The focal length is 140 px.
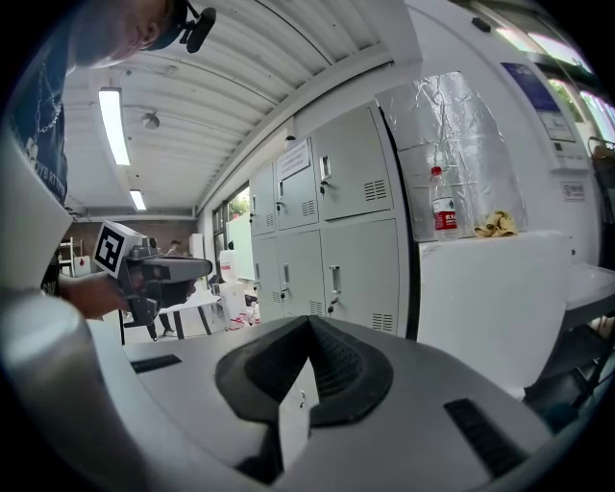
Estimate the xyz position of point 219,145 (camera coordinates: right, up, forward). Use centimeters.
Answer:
(-137.8, 153.0, 176.4)

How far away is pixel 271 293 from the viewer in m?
0.846

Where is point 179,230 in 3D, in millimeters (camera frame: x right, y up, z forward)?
(-4161, 476, 3720)

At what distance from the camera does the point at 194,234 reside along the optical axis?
137.58 inches

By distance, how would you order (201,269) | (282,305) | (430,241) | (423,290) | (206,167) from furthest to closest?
(206,167), (282,305), (430,241), (423,290), (201,269)

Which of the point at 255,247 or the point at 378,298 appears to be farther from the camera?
the point at 255,247

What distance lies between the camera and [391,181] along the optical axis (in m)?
0.406

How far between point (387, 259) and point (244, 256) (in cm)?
273.1

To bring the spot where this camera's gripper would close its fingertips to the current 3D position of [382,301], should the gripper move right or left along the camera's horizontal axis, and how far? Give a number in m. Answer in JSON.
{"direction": "right", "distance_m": 0.254}

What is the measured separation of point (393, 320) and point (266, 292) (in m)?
0.723

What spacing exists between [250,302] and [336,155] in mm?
2431

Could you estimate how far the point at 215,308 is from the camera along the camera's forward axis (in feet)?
9.714

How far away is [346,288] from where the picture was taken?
0.528 meters

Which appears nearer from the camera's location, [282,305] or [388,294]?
[388,294]

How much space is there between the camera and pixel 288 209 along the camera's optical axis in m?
0.713

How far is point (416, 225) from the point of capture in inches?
16.95

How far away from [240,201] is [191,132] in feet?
5.224

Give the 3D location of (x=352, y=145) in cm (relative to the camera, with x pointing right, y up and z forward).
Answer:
(16.2, 37.7, 47.5)

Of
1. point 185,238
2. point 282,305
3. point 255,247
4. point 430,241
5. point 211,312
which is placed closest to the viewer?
point 430,241

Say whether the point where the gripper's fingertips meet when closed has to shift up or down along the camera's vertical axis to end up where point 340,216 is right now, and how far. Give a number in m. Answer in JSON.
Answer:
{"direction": "up", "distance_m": 0.158}

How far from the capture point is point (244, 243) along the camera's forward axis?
266.6cm

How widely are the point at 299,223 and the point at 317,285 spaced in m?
0.297

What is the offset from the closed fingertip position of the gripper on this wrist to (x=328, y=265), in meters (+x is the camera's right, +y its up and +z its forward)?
(0.083, -0.031, 0.471)

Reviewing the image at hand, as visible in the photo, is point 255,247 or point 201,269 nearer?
point 201,269

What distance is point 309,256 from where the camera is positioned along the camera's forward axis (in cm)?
63.8

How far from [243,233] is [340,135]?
2.597 metres

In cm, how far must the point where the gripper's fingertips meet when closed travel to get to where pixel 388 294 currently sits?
43.2
